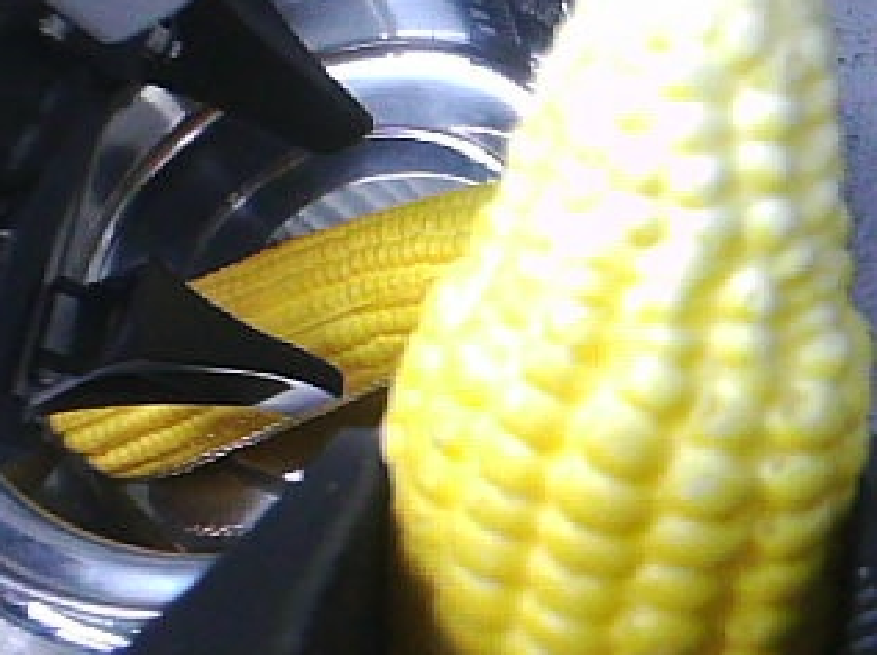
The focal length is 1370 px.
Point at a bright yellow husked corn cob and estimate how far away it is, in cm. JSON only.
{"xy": [634, 388], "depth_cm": 9.5}
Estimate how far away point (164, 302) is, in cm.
30.9
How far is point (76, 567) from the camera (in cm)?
32.3
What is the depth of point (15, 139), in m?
0.281
